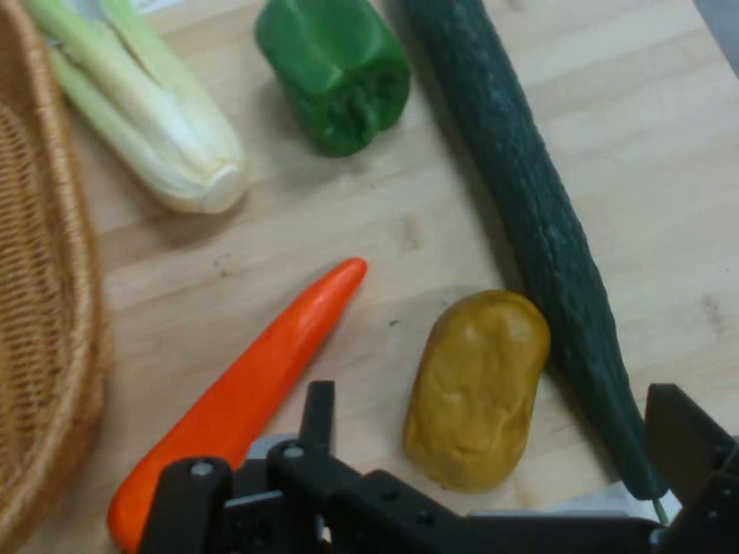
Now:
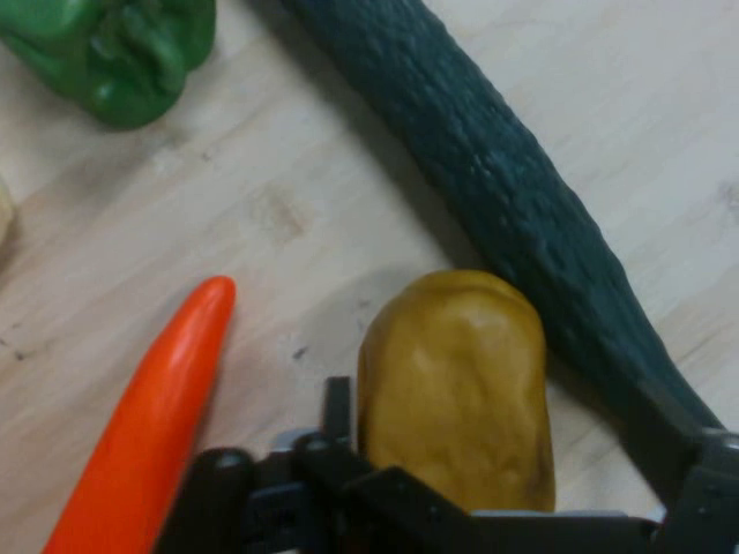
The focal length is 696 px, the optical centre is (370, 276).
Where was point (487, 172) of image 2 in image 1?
[544, 238]
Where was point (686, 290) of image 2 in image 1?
[660, 356]
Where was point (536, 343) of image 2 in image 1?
[542, 344]
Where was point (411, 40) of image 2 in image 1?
[521, 149]
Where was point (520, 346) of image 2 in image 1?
[531, 342]
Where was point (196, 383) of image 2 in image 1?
[328, 317]
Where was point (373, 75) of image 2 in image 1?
[492, 163]
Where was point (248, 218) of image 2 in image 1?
[387, 230]
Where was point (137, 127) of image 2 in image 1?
[337, 157]
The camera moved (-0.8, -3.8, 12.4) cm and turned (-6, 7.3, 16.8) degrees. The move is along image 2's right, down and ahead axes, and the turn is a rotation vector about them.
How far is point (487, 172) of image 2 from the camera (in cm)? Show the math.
Same point in image 1: (544, 238)
Lens distortion: small
Corrected for the turn = (544, 238) rotated by (6, -7.3, -16.8) degrees = (426, 131)
Parallax in x = 426 - 487 = -61 px
Pixels from centre = 426 - 370 = 56 px
Depth = (focal length * move right - pixels from centre * move ahead) / parallax = (696 * (-0.8) - 56 * 12.4) / (-61) = (-556.8 - 694.4) / (-61) = -1251.2 / (-61) = 20.5 cm
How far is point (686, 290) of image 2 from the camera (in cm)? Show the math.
Same point in image 1: (660, 356)
Lens distortion: small
Corrected for the turn = (660, 356) rotated by (6, -7.3, -16.8) degrees = (561, 211)
Parallax in x = 561 - 686 = -125 px
Pixels from centre = 561 - 370 = 191 px
Depth = (focal length * move right - pixels from centre * move ahead) / parallax = (696 * (-0.8) - 191 * 12.4) / (-125) = (-556.8 - 2368.4) / (-125) = -2925.2 / (-125) = 23.4 cm
